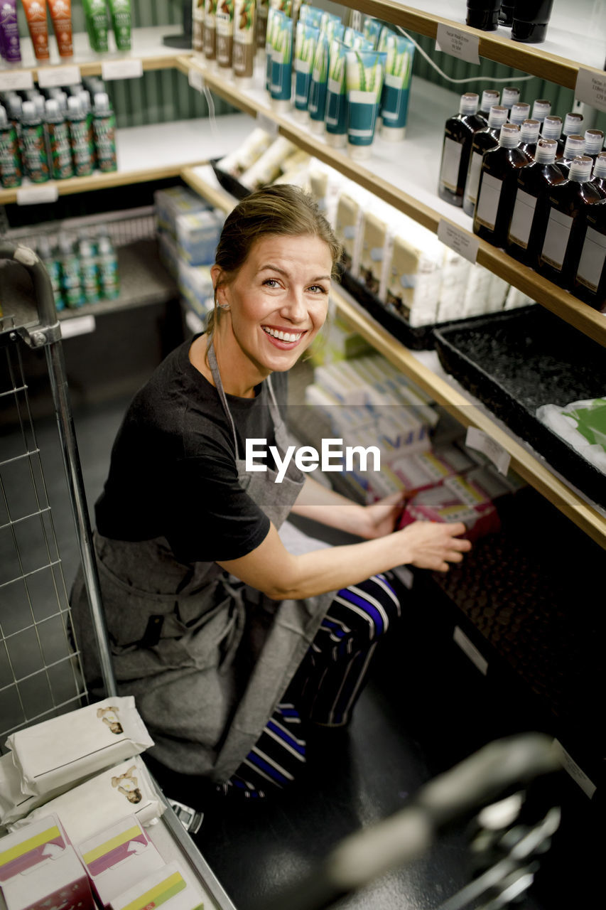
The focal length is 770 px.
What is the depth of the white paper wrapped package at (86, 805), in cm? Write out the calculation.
Edge pixels: (10, 831), (145, 763)
Real size ≈ 28.9 cm
Size in the image = √((145 − 10)² + (831 − 763)²) = 151 px
Distance = focal length × real size / size in the image = 770 × 28.9 / 151 = 147.4 cm
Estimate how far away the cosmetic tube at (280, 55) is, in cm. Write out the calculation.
Edge pixels: (282, 12), (278, 112)
Real size ≈ 33.9 cm
Size in the image = √((282 − 278)² + (112 − 12)²) = 100 px
Distance = focal length × real size / size in the image = 770 × 33.9 / 100 = 261.0 cm
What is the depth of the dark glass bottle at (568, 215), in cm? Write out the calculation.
Edge pixels: (588, 157), (545, 277)
Real size ≈ 25.8 cm
Size in the image = √((588 − 545)² + (277 − 157)²) = 127 px
Distance = focal length × real size / size in the image = 770 × 25.8 / 127 = 156.4 cm
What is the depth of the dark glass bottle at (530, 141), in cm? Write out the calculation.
Edge pixels: (533, 119), (529, 159)
Real size ≈ 8.8 cm
Size in the image = √((533 − 529)² + (159 − 119)²) = 40 px
Distance = focal length × real size / size in the image = 770 × 8.8 / 40 = 169.4 cm
